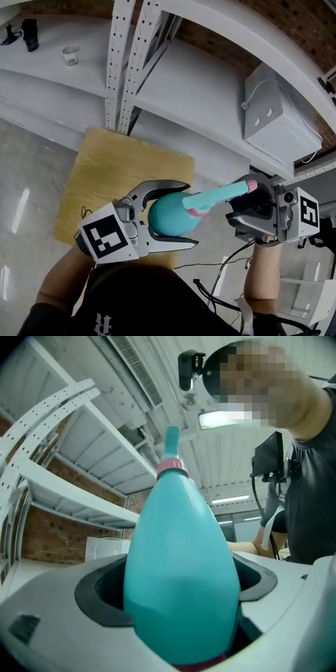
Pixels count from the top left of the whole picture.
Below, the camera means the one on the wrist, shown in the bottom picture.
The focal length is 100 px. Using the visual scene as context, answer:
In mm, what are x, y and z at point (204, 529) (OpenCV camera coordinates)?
(28, 20, 72)

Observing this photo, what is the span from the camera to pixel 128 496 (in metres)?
1.337

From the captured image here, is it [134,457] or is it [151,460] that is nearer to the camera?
[134,457]

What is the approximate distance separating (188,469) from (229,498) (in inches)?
71.02

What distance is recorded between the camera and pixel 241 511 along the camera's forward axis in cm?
364.3

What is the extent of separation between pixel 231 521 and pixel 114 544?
458.7cm

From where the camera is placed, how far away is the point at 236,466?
6.529 ft

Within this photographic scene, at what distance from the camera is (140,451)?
4.754ft

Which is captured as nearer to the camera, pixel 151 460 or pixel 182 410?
pixel 182 410

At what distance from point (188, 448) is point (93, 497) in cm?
183.4

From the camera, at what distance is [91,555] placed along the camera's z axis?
55.9 centimetres

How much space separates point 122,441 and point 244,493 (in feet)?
11.781

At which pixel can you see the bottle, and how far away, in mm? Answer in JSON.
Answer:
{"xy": [181, 559], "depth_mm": 60}

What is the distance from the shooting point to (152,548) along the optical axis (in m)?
0.070

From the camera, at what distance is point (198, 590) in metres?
0.049

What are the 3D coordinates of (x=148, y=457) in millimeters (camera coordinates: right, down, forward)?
(-320, -742, 1518)

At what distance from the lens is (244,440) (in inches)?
52.08

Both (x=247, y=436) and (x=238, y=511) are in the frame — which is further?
(x=238, y=511)
